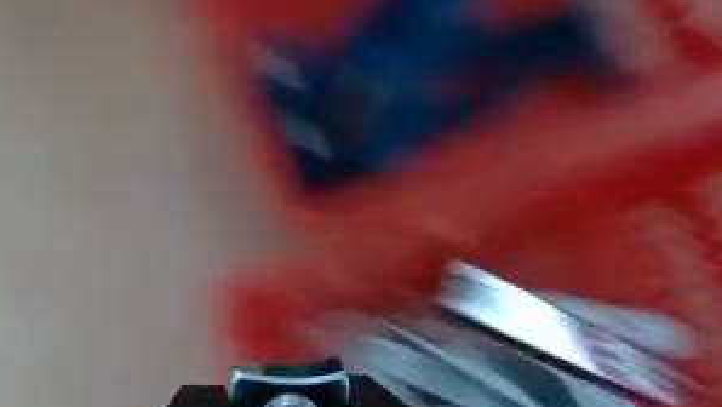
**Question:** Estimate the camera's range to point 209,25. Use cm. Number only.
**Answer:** 25.2

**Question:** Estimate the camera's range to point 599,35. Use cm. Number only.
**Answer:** 27.7

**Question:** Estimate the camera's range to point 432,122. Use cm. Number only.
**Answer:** 25.8

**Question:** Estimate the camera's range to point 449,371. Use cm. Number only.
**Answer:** 23.4

